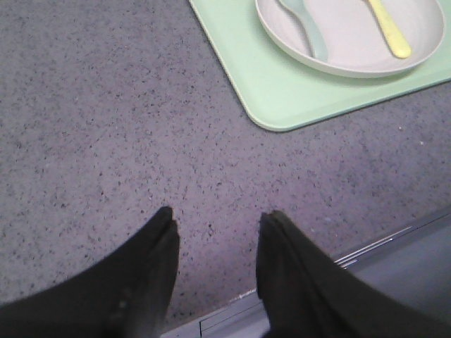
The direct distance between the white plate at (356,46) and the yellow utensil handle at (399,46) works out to five centimetres.
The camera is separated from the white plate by forty-one centimetres.
